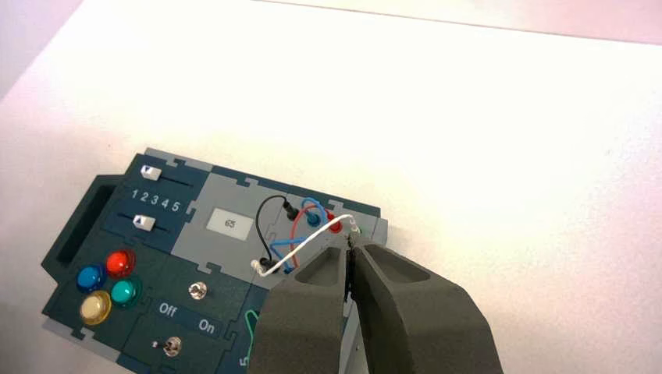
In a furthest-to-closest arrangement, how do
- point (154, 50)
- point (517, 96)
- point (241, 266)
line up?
point (154, 50)
point (517, 96)
point (241, 266)

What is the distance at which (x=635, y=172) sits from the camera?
1.314 ft

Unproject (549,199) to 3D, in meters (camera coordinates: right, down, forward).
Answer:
(0.270, 0.018, 0.404)

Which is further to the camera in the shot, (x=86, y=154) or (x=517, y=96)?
(x=86, y=154)

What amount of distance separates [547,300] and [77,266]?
1.716 ft

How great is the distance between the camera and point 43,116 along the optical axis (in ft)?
1.919

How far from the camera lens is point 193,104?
545mm

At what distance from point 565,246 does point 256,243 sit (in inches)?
13.82

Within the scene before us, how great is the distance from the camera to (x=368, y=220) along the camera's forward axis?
33.9cm

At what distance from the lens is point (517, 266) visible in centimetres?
38.0

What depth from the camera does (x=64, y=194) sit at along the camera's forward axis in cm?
50.8

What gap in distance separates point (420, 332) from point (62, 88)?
2.534 ft

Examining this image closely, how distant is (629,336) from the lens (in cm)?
33.8

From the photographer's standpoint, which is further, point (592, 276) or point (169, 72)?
point (169, 72)

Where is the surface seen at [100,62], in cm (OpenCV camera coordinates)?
(-43.3, -23.2, 62.2)

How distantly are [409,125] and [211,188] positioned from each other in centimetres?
27.9

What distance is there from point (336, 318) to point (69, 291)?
41.1cm

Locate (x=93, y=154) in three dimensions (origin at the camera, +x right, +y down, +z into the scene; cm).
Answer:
(-38.1, -4.9, 53.1)

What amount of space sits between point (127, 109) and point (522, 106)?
620 mm

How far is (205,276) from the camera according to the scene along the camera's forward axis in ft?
1.116

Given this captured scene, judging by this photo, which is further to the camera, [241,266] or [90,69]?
[90,69]

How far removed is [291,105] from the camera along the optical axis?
20.25 inches

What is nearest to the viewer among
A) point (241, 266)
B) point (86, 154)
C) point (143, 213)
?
point (241, 266)
